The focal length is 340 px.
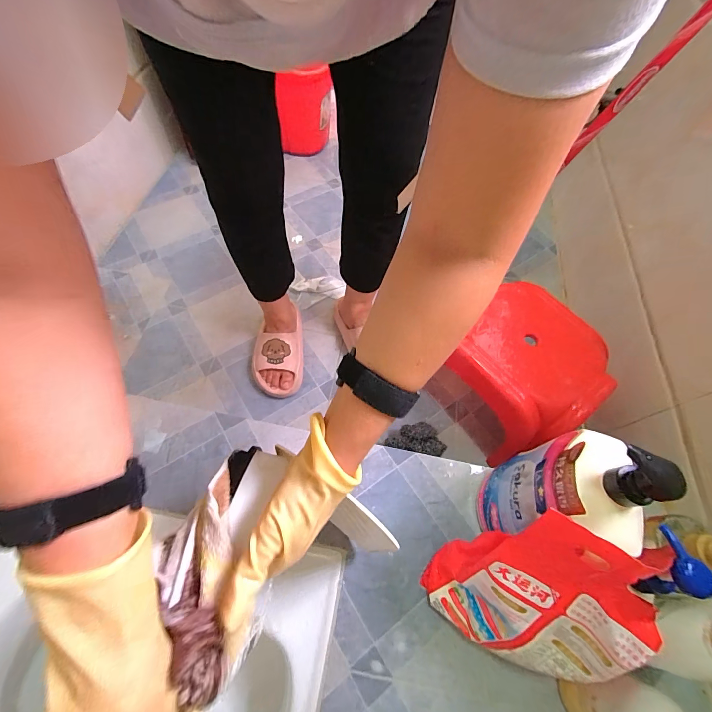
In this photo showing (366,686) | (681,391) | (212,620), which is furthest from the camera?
(681,391)

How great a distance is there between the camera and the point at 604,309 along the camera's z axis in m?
0.828

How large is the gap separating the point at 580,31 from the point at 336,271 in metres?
0.884

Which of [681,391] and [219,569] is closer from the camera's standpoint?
[219,569]

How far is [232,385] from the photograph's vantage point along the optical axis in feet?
2.640

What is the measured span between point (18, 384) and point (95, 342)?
0.136 ft

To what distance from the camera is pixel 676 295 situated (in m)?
0.612

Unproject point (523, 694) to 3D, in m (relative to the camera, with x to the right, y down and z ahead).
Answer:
(0.224, 0.452, 0.448)

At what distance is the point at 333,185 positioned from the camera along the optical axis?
1.196m

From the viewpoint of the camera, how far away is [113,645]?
200mm

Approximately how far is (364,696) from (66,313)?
55.8 cm

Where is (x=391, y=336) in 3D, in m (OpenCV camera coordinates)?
(0.025, -0.014, 0.240)

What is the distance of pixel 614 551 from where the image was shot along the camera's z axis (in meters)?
0.299

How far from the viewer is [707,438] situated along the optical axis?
527 millimetres

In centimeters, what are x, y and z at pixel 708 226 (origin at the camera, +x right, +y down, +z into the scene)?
(61.0, -22.4, 58.1)

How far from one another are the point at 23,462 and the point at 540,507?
44.9 cm

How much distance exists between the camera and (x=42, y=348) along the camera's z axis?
0.181 m

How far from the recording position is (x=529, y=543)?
336 mm

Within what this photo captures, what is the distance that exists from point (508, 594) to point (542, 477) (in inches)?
5.08

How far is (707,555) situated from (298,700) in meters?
0.506

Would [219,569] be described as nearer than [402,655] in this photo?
Yes

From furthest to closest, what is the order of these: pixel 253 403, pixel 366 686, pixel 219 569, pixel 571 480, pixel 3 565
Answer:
pixel 253 403, pixel 3 565, pixel 366 686, pixel 571 480, pixel 219 569
